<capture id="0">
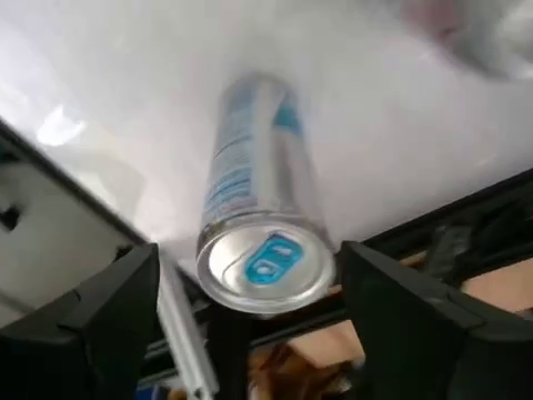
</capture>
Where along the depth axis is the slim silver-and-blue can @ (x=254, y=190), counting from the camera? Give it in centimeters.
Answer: 13.9
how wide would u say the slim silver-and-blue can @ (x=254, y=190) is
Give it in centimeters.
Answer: 4.9
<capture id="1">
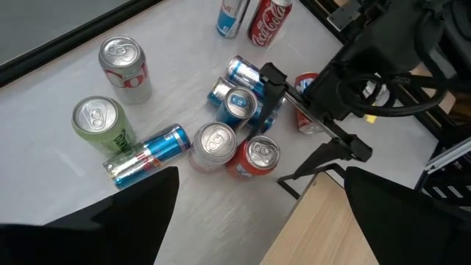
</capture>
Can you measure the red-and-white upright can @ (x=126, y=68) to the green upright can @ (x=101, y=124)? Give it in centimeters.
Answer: 9.0
